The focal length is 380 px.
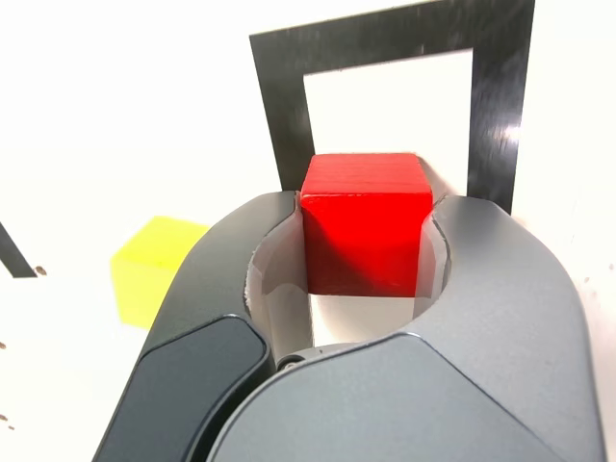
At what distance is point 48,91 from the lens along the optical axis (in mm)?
167

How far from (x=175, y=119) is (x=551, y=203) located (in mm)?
163

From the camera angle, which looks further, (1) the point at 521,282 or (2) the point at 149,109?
(2) the point at 149,109

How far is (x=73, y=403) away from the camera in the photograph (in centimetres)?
31.0

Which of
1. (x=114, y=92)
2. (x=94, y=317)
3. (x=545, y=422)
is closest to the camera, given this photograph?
(x=545, y=422)

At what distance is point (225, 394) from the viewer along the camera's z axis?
0.061 metres

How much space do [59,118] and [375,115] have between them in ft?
0.475

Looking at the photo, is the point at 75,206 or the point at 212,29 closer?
the point at 212,29

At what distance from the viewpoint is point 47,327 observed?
0.260m

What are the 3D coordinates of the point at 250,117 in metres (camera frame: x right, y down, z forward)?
(-0.023, -0.048, 0.157)

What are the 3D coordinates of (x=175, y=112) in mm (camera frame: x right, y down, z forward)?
(-56, -52, 161)

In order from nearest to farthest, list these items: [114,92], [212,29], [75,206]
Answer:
1. [212,29]
2. [114,92]
3. [75,206]

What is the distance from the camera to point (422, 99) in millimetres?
142

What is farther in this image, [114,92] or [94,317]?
[94,317]

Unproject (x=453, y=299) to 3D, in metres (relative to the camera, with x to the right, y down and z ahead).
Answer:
(0.028, 0.013, 0.070)

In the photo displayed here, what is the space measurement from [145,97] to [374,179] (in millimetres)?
107

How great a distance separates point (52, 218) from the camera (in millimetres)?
206

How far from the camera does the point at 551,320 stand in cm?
6.4

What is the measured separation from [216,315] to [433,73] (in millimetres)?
116

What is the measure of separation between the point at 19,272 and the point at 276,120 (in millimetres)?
200

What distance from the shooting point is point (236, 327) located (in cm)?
7.2

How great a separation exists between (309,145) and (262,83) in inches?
1.23

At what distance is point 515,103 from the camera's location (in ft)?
0.449
